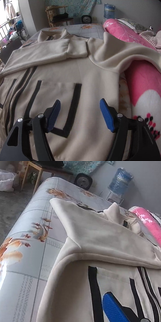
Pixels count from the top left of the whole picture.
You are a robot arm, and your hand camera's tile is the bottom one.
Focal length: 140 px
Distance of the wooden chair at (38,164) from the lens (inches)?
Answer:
46.7 inches
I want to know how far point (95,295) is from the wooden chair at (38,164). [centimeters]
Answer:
137.3 centimeters
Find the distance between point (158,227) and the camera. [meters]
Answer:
0.801 meters
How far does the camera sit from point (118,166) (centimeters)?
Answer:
187.9 centimeters
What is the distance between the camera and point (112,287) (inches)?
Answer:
9.2 inches
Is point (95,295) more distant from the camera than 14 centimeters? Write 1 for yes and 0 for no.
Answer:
1
